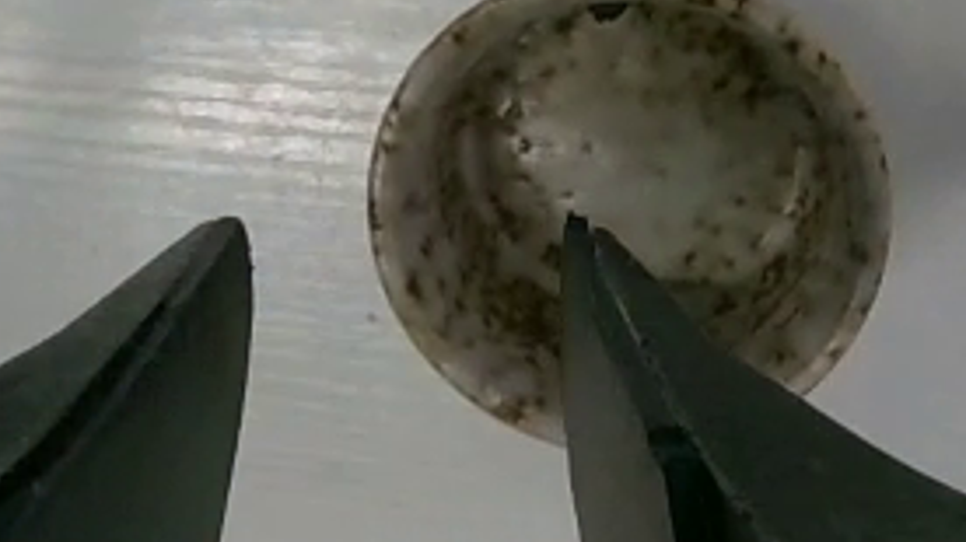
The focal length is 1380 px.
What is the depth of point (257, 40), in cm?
23.5
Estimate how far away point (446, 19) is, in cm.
22.8
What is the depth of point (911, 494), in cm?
7.7
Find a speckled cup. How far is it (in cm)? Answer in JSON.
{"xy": [635, 96], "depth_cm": 21.9}
